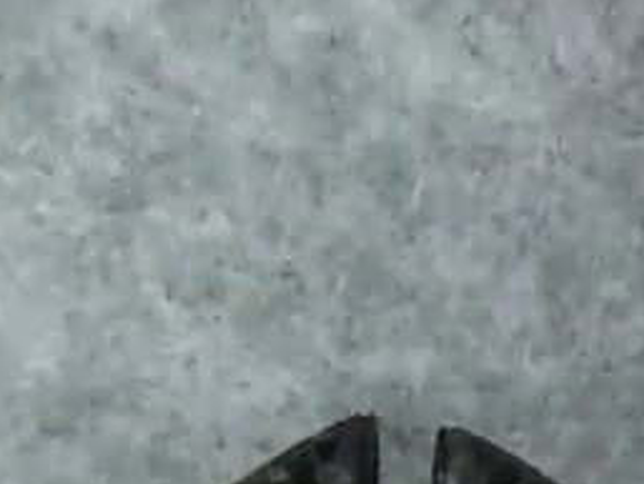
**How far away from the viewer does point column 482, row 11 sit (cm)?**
14 cm

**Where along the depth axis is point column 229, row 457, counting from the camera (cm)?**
14 cm

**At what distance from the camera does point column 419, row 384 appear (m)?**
0.14 m

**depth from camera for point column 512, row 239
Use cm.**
14 cm

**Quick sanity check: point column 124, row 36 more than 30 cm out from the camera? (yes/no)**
No

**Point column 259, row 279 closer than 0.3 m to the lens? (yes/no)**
Yes

